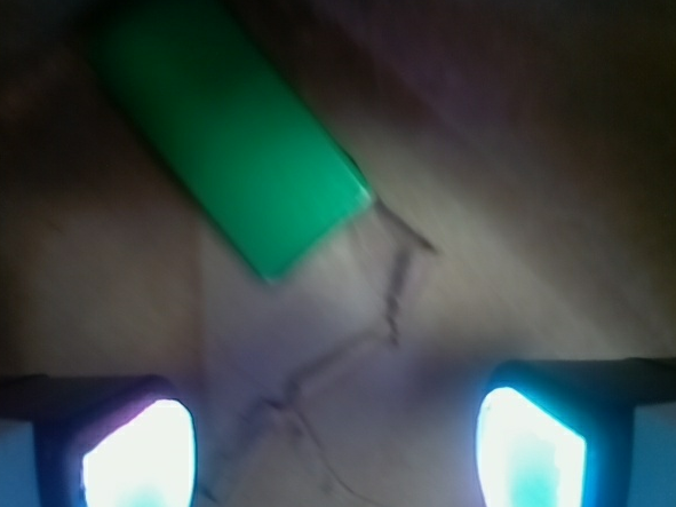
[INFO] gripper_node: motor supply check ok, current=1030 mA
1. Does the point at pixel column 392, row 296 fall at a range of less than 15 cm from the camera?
Yes.
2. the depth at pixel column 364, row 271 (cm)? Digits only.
10.0
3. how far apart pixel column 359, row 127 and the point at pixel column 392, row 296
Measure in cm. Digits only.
4.5
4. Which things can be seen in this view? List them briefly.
Green block, two gripper fingers, dark-lined surface
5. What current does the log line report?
The log line reports a current of 1030 mA.
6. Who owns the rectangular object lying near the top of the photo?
The photo can't tell me who owns it.
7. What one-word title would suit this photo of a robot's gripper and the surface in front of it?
Reaching
